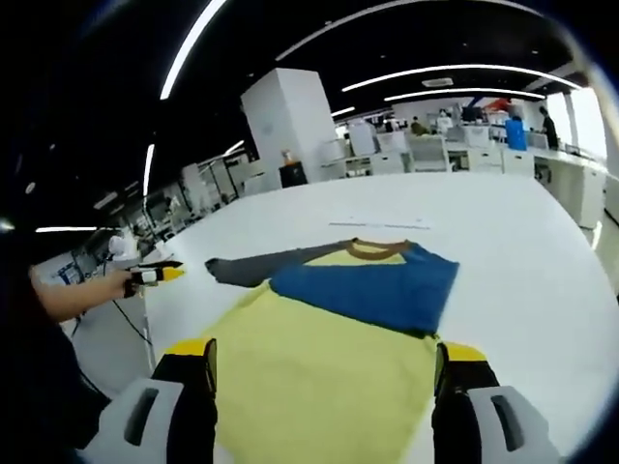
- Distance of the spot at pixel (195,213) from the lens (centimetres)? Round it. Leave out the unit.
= 461
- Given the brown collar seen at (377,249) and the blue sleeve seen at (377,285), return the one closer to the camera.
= blue sleeve
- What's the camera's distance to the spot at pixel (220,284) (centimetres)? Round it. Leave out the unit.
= 46
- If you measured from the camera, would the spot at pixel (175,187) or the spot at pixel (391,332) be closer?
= spot at pixel (391,332)
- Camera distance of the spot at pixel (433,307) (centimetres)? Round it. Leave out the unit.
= 22
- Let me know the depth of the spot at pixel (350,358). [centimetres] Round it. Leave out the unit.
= 21
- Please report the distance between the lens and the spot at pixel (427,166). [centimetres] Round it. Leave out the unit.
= 190
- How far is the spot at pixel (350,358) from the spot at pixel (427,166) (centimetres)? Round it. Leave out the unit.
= 226
